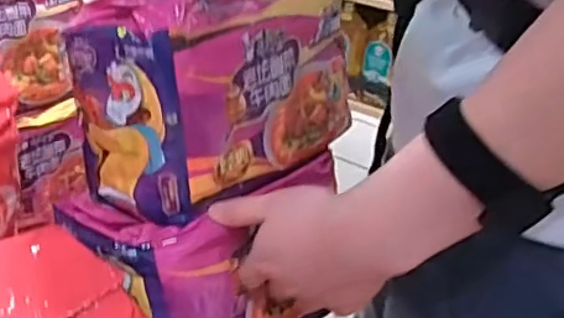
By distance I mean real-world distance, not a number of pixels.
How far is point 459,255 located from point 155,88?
0.24 metres

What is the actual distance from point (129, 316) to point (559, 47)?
277 mm

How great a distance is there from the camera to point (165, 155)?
441mm

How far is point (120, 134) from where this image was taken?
1.487ft

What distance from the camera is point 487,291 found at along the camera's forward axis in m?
0.50

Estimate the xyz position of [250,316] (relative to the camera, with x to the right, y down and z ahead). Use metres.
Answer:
(-0.025, 0.116, 0.517)

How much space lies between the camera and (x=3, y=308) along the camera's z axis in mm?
391

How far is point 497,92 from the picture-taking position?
33.4 cm

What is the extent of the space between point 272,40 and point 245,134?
0.216ft

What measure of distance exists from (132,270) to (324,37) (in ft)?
0.72

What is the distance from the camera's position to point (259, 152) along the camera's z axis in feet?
1.59

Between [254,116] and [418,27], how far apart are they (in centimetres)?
17.7

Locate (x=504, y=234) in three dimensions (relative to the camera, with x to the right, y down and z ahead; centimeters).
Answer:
(14.6, 5.0, 49.3)

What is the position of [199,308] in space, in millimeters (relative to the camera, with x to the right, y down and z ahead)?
(-58, 103, 477)

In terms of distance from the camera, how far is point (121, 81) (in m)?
0.43

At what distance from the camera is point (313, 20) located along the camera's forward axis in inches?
19.99

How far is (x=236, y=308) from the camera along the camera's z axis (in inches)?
19.69

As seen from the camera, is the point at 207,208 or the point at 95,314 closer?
the point at 95,314

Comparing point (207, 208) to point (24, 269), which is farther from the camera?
point (207, 208)

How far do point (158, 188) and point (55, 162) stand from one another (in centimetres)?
26.2
